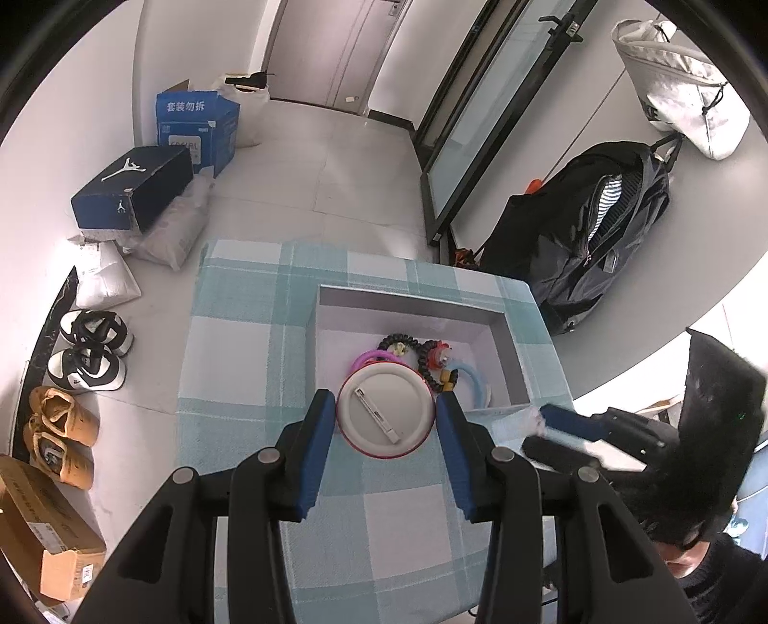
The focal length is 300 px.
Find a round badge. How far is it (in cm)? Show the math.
Position in the image: (385, 406)
Endpoints: (385, 362), (385, 458)
Apparent size = 458 - 362 = 96 px
Physical size ≈ 4.1 cm
Distance = focal length * physical size / apparent size = 300 * 4.1 / 96 = 12.8 cm
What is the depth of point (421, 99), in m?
1.68
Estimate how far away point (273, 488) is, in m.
0.07
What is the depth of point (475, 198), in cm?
93.7
